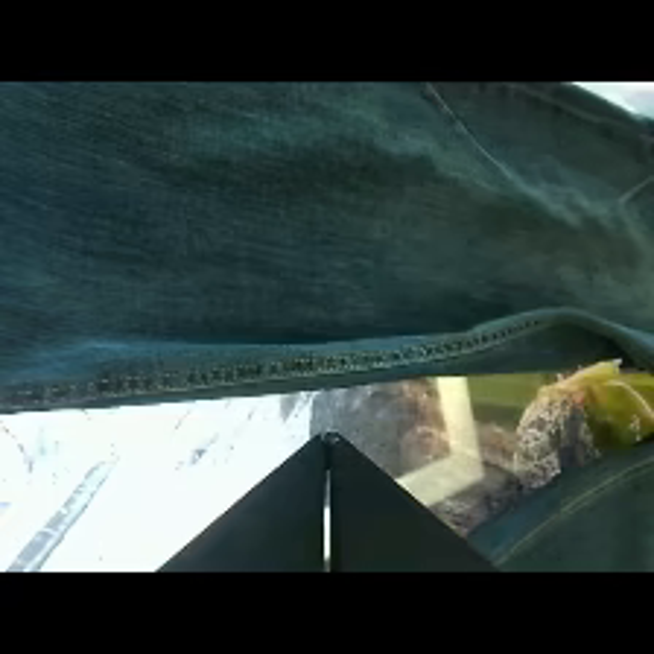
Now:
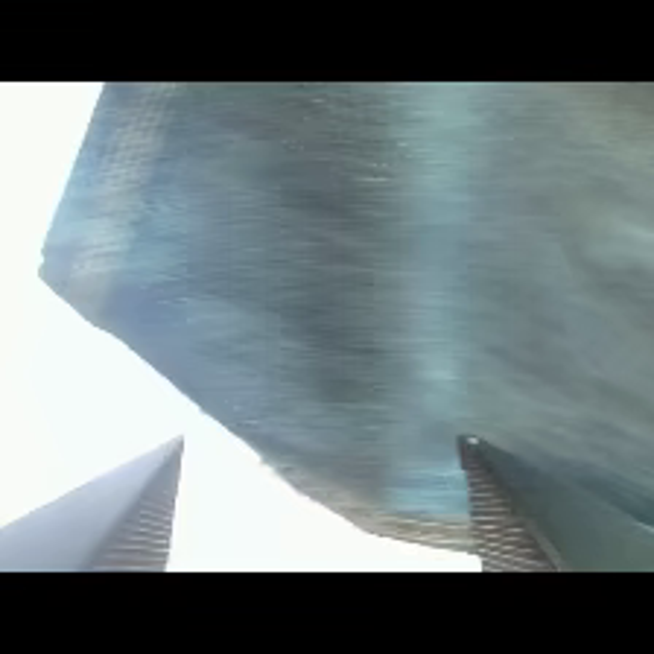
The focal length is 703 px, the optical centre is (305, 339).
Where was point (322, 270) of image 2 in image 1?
out of view
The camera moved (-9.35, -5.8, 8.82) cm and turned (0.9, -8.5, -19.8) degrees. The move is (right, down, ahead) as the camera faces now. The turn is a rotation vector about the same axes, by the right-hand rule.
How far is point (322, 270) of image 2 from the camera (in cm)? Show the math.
Same point in image 1: out of view, so can't triangulate
Depth ≈ 20.1 cm
